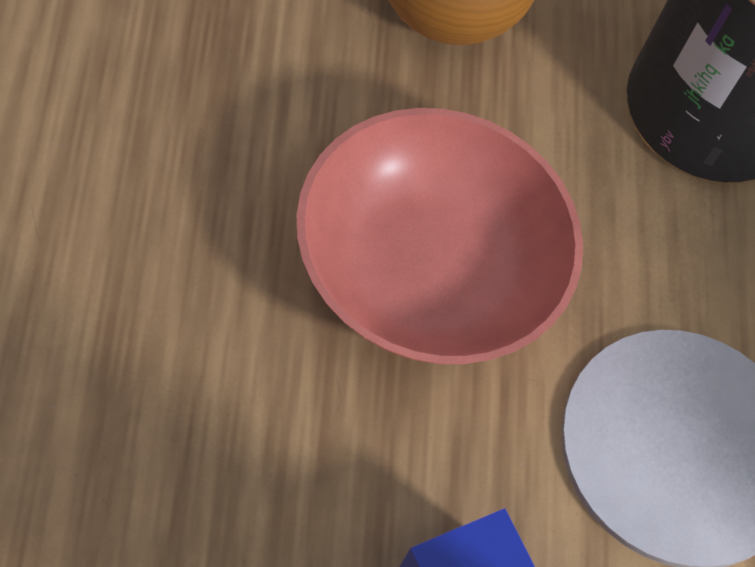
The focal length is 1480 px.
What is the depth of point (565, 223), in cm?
55.7
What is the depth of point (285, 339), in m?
0.545
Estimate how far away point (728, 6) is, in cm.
52.5
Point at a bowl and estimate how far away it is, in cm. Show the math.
Position in the image: (440, 235)
Edges: (340, 136), (539, 335)
Size in the image = sqrt((539 - 340)**2 + (335 - 136)**2) = 281 px
Real size ~ 10.6 cm
Distance from the camera = focal length * real size / size in the image = 1480 * 10.6 / 281 = 55.8 cm
